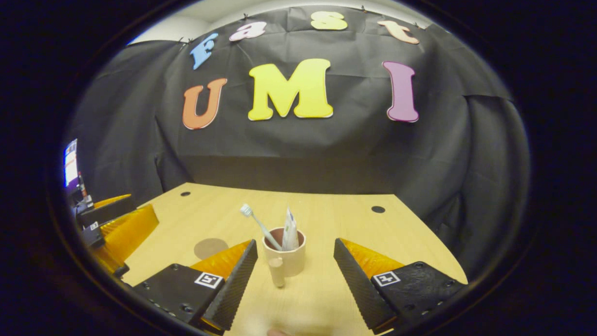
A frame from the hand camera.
Weighing the toothbrush at column 270, row 237 against the coaster at column 210, row 248 for camera distance, the nearer is the toothbrush.
From the camera's viewpoint, the farther of the toothpaste at column 289, row 228 and the light wooden table at column 324, row 209 is the light wooden table.
The photo places the cup at column 285, row 258 at a depth of 20.4 cm.
